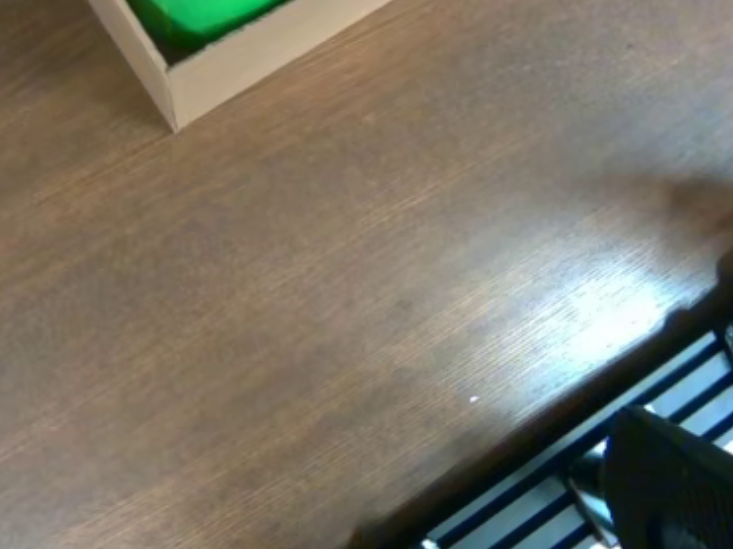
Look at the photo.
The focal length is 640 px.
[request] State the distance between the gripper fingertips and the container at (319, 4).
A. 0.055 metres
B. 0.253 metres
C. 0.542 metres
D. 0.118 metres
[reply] B
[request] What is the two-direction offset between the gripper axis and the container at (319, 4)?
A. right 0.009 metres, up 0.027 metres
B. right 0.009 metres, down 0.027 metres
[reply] A
